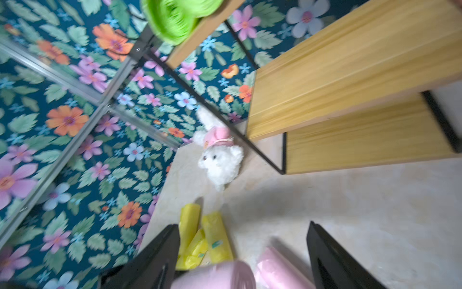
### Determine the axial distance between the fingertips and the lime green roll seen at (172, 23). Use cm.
14.9 cm along the approach axis.

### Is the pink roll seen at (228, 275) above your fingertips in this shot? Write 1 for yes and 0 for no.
0.

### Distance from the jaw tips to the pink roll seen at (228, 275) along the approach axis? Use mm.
38 mm in the pointing direction.

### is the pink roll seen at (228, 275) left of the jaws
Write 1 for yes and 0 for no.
1

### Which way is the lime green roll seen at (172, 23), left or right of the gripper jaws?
Confirmed: left.

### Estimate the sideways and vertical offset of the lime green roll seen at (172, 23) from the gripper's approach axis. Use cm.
It's 7.9 cm to the left and 11.6 cm up.

